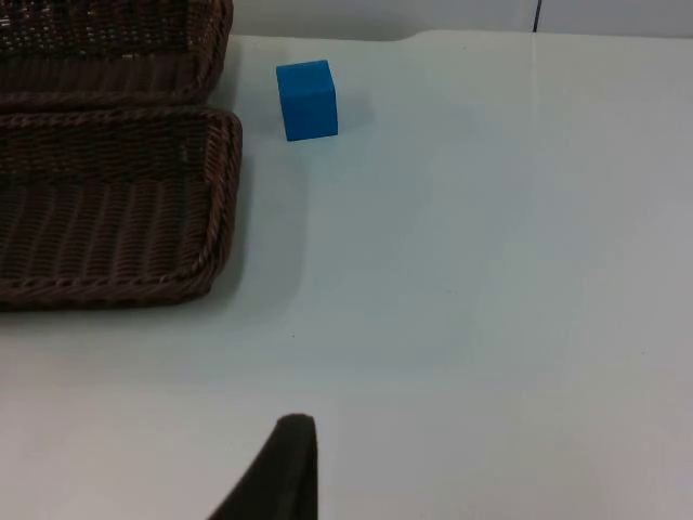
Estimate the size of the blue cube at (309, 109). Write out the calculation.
Actual size ≈ 6.6 cm
Opposite edges: (303, 63), (313, 137)
Apparent size = √((313 - 303)² + (137 - 63)²) = 75 px
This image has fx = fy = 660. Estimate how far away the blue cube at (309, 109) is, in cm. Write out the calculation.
Depth = focal length × actual size / apparent size = 660 × 6.6 / 75 = 58.1 cm
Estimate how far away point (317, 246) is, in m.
0.529
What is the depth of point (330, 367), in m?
0.454
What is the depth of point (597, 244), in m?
0.518
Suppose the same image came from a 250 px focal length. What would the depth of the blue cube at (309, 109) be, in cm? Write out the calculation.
Depth = focal length × actual size / apparent size = 250 × 6.6 / 75 = 22.0 cm
